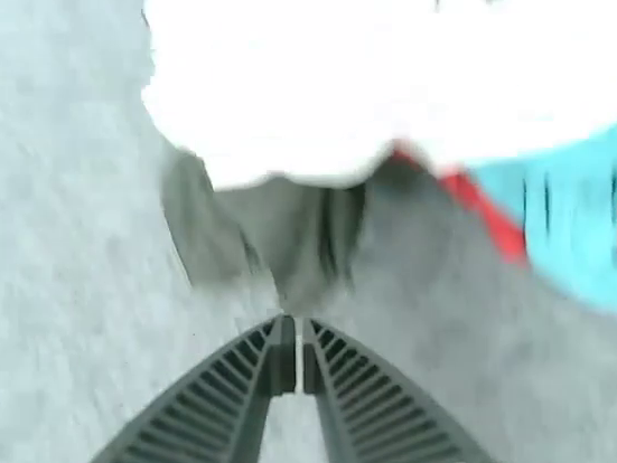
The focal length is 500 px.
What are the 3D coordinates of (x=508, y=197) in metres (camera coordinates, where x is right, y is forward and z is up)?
(0.103, 0.258, 0.017)

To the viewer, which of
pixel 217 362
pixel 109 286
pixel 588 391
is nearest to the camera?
pixel 217 362

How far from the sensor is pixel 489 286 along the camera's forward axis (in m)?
0.272

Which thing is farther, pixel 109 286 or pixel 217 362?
pixel 109 286

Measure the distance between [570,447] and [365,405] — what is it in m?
0.214

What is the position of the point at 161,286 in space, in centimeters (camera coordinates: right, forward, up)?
(-8.5, 29.5, -3.2)

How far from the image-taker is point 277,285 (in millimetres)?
282

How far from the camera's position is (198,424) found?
91 millimetres

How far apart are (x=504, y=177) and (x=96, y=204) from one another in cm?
23.3

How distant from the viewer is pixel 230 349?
113mm

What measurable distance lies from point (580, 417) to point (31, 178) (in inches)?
13.39

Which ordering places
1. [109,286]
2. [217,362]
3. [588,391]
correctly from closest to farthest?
[217,362] → [588,391] → [109,286]

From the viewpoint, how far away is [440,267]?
0.277 m

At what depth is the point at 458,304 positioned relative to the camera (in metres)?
0.273

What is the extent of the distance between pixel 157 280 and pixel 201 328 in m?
0.039

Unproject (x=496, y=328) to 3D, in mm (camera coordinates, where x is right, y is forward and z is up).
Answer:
(101, 268, -52)

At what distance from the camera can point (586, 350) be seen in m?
0.261

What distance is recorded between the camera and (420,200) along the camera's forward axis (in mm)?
284

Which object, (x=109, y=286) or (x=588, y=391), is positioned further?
(x=109, y=286)

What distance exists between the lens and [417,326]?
274 millimetres

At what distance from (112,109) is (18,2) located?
0.098m

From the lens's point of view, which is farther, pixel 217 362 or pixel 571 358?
pixel 571 358

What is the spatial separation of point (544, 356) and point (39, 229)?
0.298m
